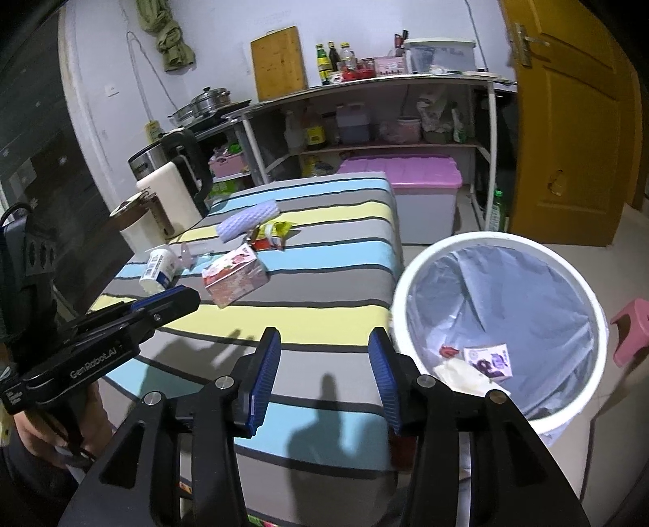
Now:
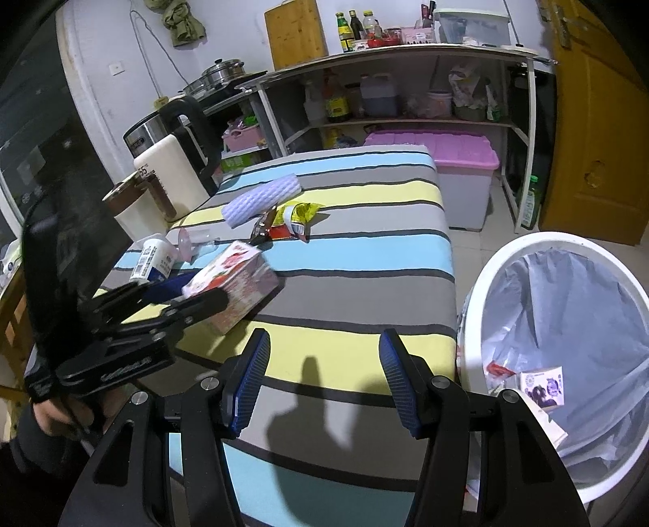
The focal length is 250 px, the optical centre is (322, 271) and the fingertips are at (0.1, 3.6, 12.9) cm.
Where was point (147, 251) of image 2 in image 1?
[155, 259]
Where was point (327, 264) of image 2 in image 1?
[298, 265]
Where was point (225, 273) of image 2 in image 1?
[230, 267]
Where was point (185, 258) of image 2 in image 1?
[185, 265]
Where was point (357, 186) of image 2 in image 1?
[323, 208]
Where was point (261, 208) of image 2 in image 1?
[248, 226]
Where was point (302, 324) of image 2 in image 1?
[278, 305]
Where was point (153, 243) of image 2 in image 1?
[160, 252]
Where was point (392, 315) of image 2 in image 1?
[342, 296]
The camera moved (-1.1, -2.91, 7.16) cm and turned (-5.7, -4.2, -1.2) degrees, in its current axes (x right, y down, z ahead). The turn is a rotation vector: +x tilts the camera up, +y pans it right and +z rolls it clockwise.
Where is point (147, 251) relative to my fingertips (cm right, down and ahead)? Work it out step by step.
Same point in image 1: (155, 259)
Lens distortion: large, but it mostly cancels out here
Corrected for the turn = (155, 259) rotated by (5.7, 4.2, 1.2) degrees = (179, 232)
Shift in x = 179 − 147 = 32 px
Pixels from centre = 179 − 322 = -143 px
Depth = (focal length × move right − pixels from centre × move ahead) / shift = (250 × (-1.1) − (-143) × 7.16) / 32 = (-275 − (-1023.88)) / 32 = 748.88 / 32 = 23.4 cm
Right of the camera ≈ -20.0 cm
Down from the camera ≈ -2.3 cm
From the fingertips = (right, down, depth) − fingertips = (-20.0, -2.3, 23.4) − (0.1, 3.6, 12.9) = (-20.1, -5.9, 10.5) cm
Between the fingers? no
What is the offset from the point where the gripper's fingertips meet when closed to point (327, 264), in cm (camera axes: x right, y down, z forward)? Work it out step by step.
Same point in image 1: (298, 265)
Lens distortion: small
Corrected for the turn = (298, 265) rotated by (5.7, 4.2, 1.2) degrees = (317, 240)
Shift in y = 240 − 264 = -24 px
Pixels from centre = 240 − 271 = -31 px
Depth = (focal length × move down − pixels from centre × move ahead) / shift = (250 × (-2.91) − (-31) × 7.16) / (-24) = (-727.5 − (-221.96)) / (-24) = -505.54 / (-24) = 21.1 cm
Right of the camera = (x − centre x) × depth / focal length = (327 − 322) × 21.1 / 250 = 0.4 cm
Down from the camera = (y − centre y) × depth / focal length = (264 − 271) × 21.1 / 250 = -0.6 cm
From the fingertips = (right, down, depth) − fingertips = (0.4, -0.6, 21.1) − (0.1, 3.6, 12.9) = (0.3, -4.2, 8.2) cm
Between the fingers? no
